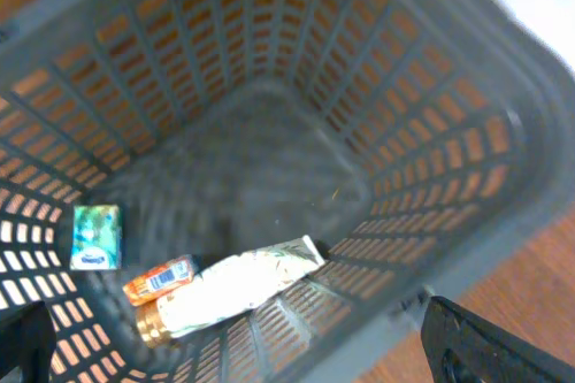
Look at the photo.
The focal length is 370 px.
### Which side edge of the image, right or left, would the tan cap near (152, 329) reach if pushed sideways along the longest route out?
right

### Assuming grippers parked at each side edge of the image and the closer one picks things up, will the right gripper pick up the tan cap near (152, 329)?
no

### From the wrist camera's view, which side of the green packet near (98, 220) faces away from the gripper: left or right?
left

